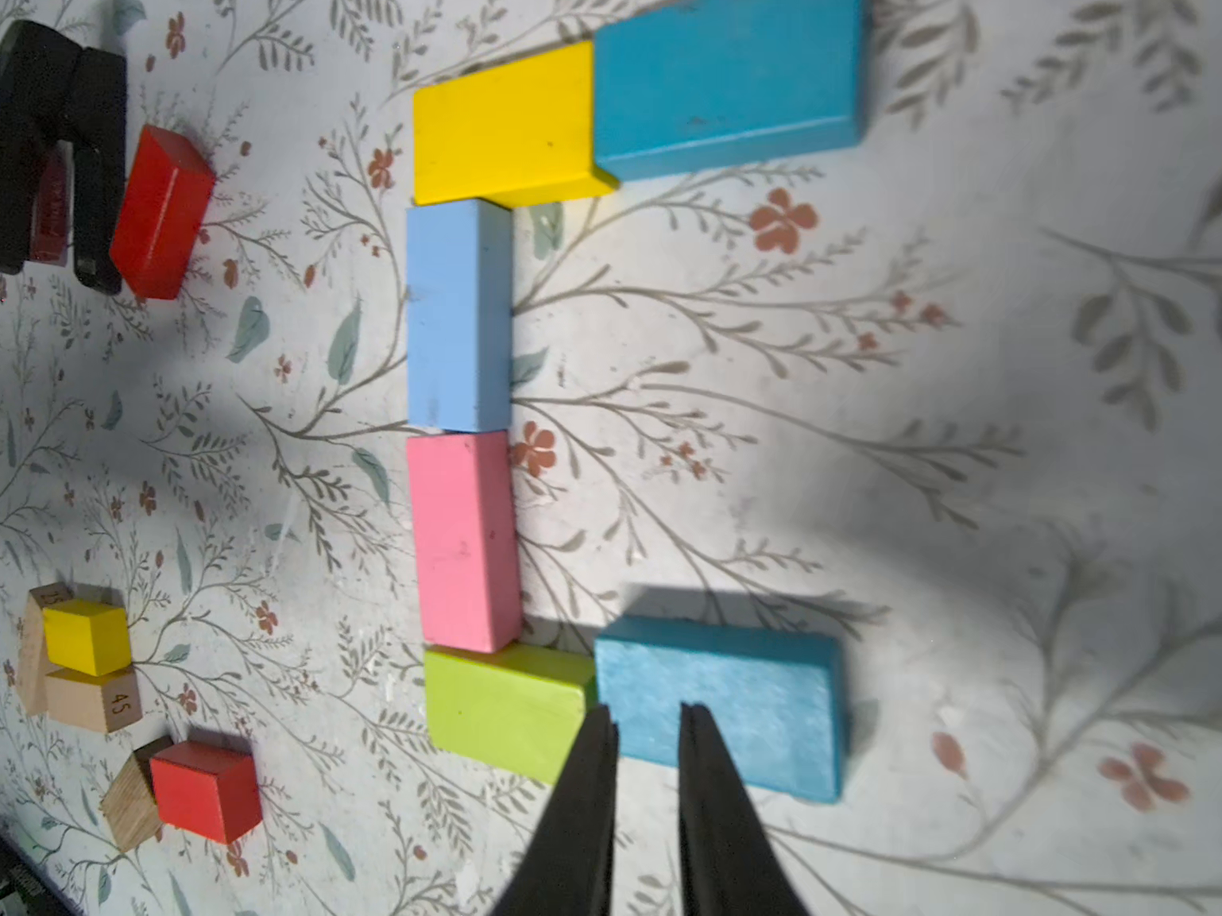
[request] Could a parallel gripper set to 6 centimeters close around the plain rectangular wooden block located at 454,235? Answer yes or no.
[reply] Yes
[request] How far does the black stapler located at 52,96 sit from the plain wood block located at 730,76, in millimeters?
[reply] Approx. 308 millimeters
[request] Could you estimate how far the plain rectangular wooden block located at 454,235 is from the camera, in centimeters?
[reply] Approx. 15.1 centimeters
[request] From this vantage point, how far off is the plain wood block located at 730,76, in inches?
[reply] Approx. 4.5 inches
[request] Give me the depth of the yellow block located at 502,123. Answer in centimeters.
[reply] Approx. 14.1 centimeters
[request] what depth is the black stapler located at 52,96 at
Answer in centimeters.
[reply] Approx. 23.1 centimeters
